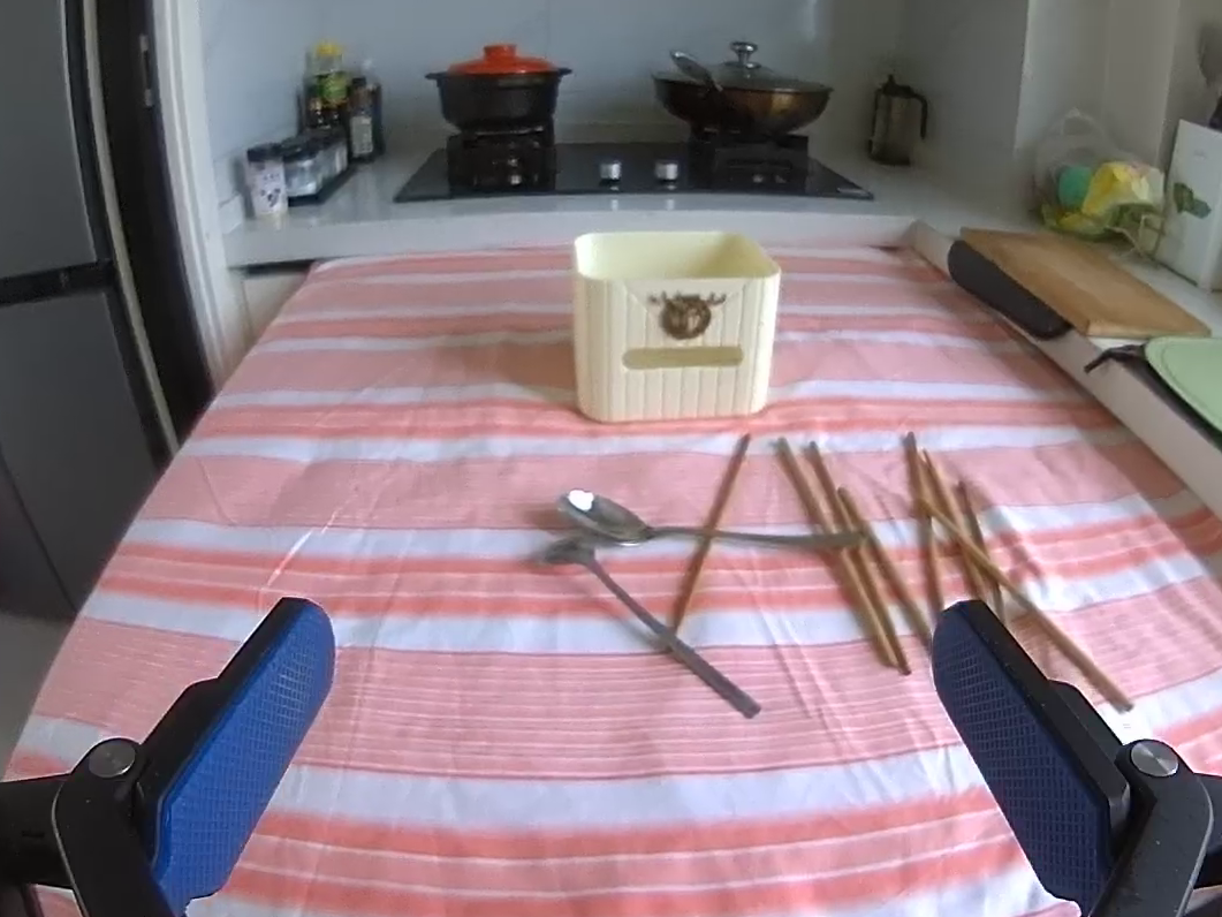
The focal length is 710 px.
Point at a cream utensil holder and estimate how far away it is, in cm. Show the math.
Position in the image: (672, 312)
Edge pixels: (574, 327), (774, 327)
Apparent size = 774 - 574 = 200 px
Actual size ~ 15.9 cm
Depth = focal length * actual size / apparent size = 710 * 15.9 / 200 = 56.4 cm
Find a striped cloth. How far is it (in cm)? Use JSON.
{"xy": [524, 858], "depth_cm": 26.4}
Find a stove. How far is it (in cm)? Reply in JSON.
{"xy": [518, 161], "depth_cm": 113.7}
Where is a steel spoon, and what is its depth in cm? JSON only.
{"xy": [569, 552], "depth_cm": 44.8}
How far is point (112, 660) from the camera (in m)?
0.33
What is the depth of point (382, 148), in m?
1.36
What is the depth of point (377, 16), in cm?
125.1
